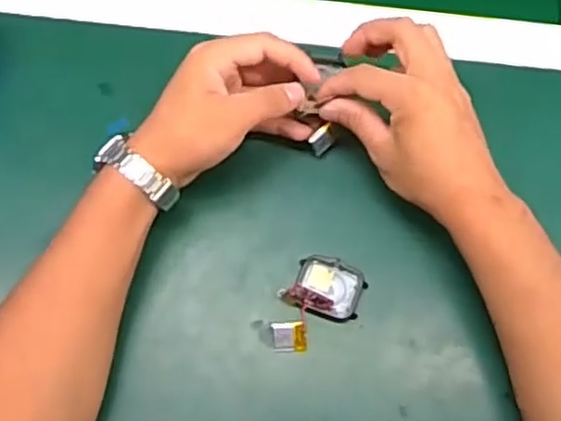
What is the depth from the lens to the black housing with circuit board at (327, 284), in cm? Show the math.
Opposite edges: (281, 289), (352, 318)
True span across the view ≈ 5.2 cm
Span in the image = √((352 - 281)² + (318 - 289)²) = 77 px
Focal length ≈ 670 px
Depth = focal length · true span / span in the image = 670 · 5.2 / 77 = 45.2 cm
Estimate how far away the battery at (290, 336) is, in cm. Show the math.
Opposite edges: (272, 337), (306, 337)
True span across the view ≈ 2.3 cm
Span in the image = 306 - 272 = 34 px
Depth = focal length · true span / span in the image = 670 · 2.3 / 34 = 45.3 cm
